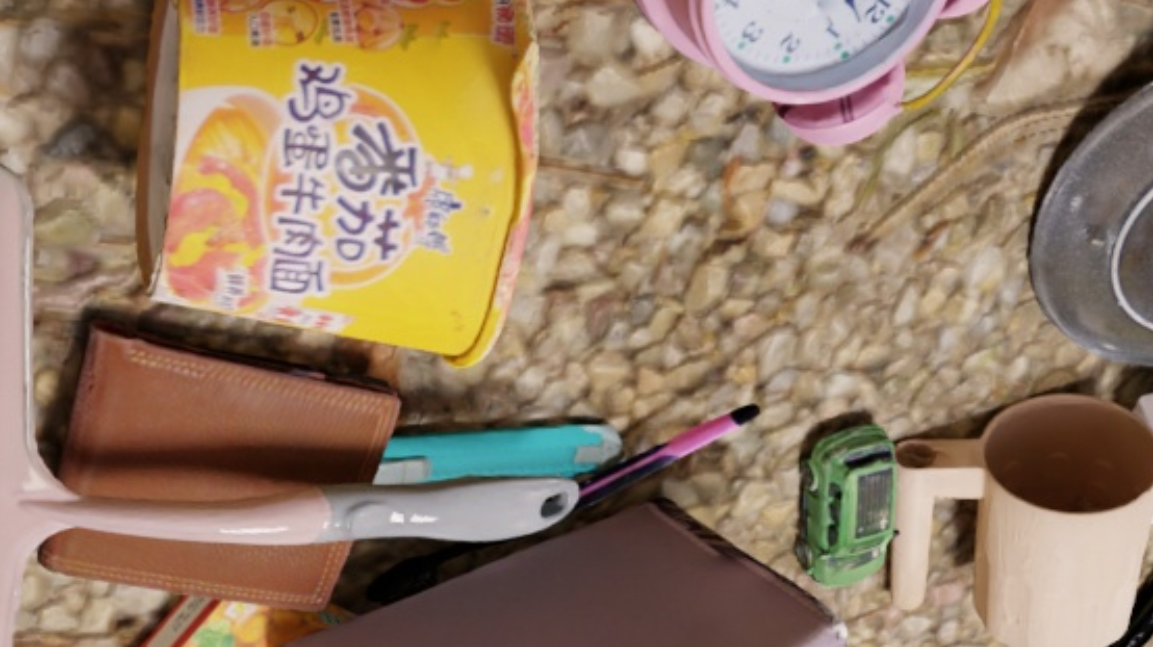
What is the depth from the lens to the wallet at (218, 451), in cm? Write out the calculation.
Opposite edges: (69, 412), (373, 478)
Real span across the view ≈ 12.1 cm
Span in the image = √((373 - 69)² + (478 - 412)²) = 311 px
Focal length ≈ 1910 px
Distance from the camera = focal length × real span / span in the image = 1910 × 12.1 / 311 = 74.3 cm
